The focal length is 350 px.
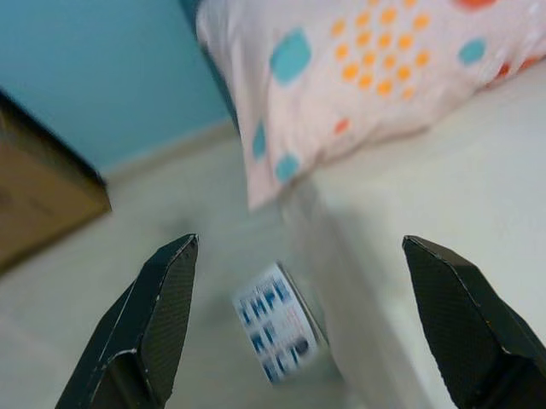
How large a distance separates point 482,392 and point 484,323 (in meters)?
0.015

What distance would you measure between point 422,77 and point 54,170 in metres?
0.788

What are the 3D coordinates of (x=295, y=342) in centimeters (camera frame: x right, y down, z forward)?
(4.7, 29.9, 73.4)

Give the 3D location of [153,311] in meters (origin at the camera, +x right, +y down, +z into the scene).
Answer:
(-0.025, 0.023, 0.073)

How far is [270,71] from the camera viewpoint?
38.0 cm

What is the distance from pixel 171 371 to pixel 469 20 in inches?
16.10

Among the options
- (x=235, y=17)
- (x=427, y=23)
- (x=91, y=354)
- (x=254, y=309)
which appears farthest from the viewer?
(x=254, y=309)

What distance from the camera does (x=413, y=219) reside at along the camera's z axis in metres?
0.318

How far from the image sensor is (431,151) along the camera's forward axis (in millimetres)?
359

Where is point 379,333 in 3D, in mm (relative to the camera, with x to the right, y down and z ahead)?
(90, 113, 295)

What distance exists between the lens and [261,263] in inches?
32.91

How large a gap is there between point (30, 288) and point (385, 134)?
957 millimetres

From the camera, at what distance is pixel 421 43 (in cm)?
34.5

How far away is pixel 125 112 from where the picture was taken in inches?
33.43

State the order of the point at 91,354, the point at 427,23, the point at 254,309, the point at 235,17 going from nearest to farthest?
the point at 91,354
the point at 427,23
the point at 235,17
the point at 254,309

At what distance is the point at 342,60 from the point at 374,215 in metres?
0.157

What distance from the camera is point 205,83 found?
85.6 centimetres

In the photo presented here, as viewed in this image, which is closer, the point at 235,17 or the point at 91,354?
the point at 91,354

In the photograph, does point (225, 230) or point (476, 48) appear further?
point (225, 230)

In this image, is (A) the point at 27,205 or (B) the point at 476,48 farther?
(A) the point at 27,205

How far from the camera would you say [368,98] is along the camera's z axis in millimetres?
349

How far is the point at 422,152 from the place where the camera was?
0.362m

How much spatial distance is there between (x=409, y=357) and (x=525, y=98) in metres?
0.300
